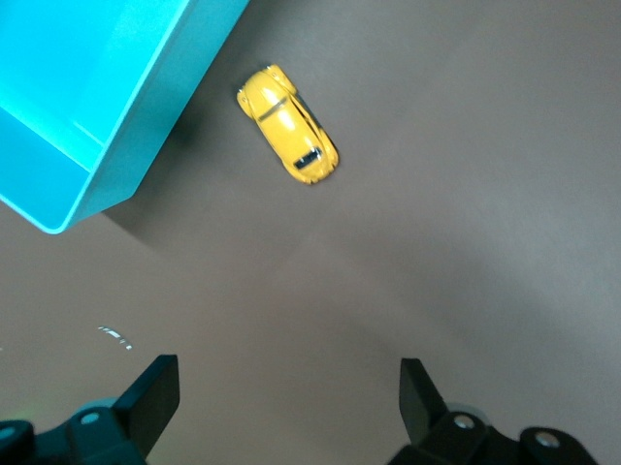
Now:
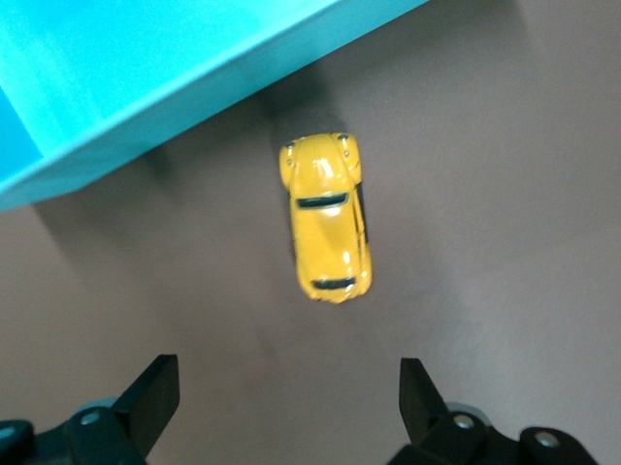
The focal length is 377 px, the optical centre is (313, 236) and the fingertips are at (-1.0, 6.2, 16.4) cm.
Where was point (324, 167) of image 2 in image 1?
[265, 90]
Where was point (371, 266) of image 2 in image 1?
[330, 143]
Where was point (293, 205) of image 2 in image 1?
[258, 123]
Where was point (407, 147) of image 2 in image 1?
[313, 53]
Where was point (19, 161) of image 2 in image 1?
[78, 185]
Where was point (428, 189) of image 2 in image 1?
[341, 72]
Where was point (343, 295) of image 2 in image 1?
[321, 167]
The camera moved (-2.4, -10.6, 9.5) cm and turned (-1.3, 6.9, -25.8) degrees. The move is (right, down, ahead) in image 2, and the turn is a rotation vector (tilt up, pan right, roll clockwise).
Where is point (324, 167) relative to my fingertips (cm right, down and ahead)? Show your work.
Match in image 1: (265, 90)
Lens distortion: small
Without the rotation = (265, 90) rotated by (1.3, -6.9, 25.8) degrees = (291, 62)
Parallax in y = 62 - 167 = -105 px
Pixels from centre = 62 - 236 = -174 px
Depth = (focal length × move down - pixels from centre × move ahead) / parallax = (377 × (-10.6) - (-174) × 9.5) / (-105) = (-3996.2 - (-1653)) / (-105) = -2343.2 / (-105) = 22.3 cm
Right of the camera = (x - centre x) × depth / focal length = (324 - 313) × 22.3 / 377 = 0.7 cm
Down from the camera = (y - centre y) × depth / focal length = (167 - 236) × 22.3 / 377 = -4.1 cm
Offset = (right, down, depth) - fingertips = (0.7, -4.1, 22.3) - (-1.0, 6.2, 16.4) = (1.7, -10.3, 5.9) cm
Between the fingers? no
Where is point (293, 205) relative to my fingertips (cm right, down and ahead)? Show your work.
Match in image 1: (258, 123)
Lens distortion: small
Without the rotation = (258, 123) rotated by (1.3, -6.9, 25.8) degrees = (270, 89)
Parallax in y = 89 - 205 = -116 px
Pixels from centre = 89 - 236 = -147 px
Depth = (focal length × move down - pixels from centre × move ahead) / parallax = (377 × (-10.6) - (-147) × 9.5) / (-116) = (-3996.2 - (-1396.5)) / (-116) = -2599.7 / (-116) = 22.4 cm
Right of the camera = (x - centre x) × depth / focal length = (293 - 313) × 22.4 / 377 = -1.2 cm
Down from the camera = (y - centre y) × depth / focal length = (205 - 236) × 22.4 / 377 = -1.8 cm
Offset = (right, down, depth) - fingertips = (-1.2, -1.8, 22.4) - (-1.0, 6.2, 16.4) = (-0.2, -8.0, 6.0) cm
Between the fingers? no
